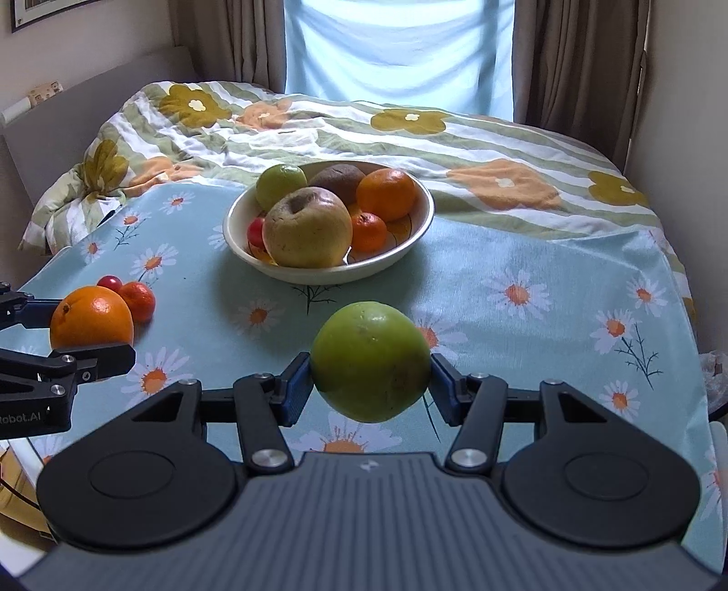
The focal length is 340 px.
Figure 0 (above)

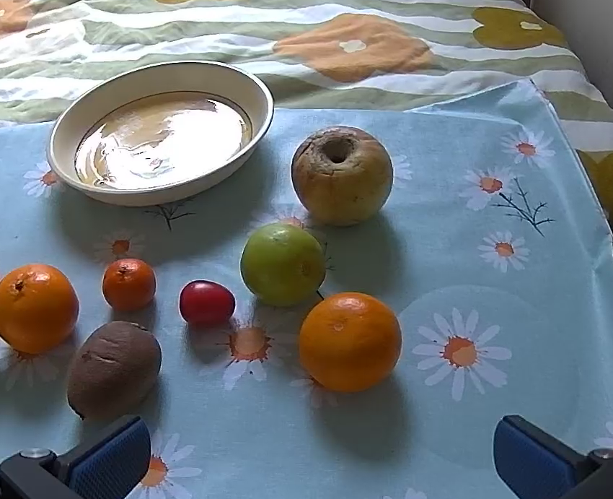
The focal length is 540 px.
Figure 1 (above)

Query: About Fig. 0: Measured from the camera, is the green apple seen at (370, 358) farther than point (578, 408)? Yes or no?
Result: yes
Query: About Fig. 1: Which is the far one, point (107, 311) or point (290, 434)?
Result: point (107, 311)
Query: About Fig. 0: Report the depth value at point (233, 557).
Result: around 3.2 cm
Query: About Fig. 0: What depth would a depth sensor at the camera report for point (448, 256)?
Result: around 30.1 cm
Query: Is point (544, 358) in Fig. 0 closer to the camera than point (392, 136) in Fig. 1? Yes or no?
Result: yes
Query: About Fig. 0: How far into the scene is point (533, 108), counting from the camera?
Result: around 117.9 cm
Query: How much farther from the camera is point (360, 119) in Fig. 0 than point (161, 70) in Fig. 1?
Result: 56.0 cm
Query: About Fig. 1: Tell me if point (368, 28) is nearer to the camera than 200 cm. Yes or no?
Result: yes
